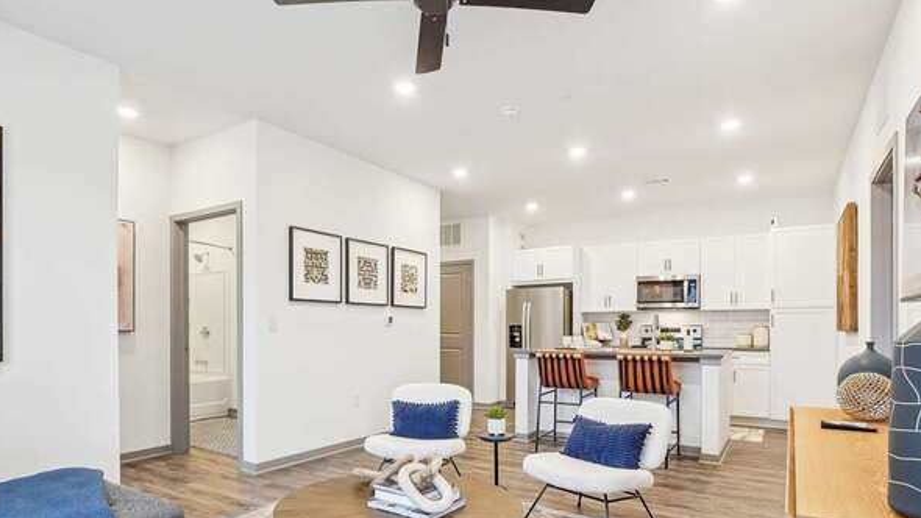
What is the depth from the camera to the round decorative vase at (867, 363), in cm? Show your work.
Edge pixels: (837, 372), (891, 372)
Real span across the line of sight ≈ 24.1 cm
Span in the image = 891 - 837 = 54 px
Focal length ≈ 550 px
Depth = focal length · real span / span in the image = 550 · 24.1 / 54 = 245.5 cm
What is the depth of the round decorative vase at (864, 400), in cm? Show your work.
Edge pixels: (836, 397), (891, 397)
Real span across the line of sight ≈ 23.5 cm
Span in the image = 891 - 836 = 55 px
Depth = focal length · real span / span in the image = 550 · 23.5 / 55 = 235.0 cm
